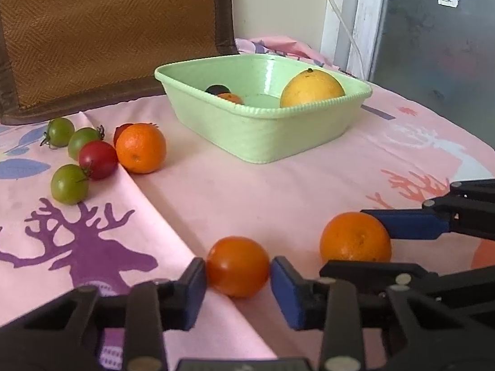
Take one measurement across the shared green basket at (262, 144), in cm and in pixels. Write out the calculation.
Physical size ≈ 18.6 cm
Edge pixels: (166, 95), (354, 122)
Apparent size = √((354 − 166)² + (122 − 95)²) = 190 px
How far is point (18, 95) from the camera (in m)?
0.378
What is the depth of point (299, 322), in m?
0.106
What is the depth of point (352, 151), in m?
0.304
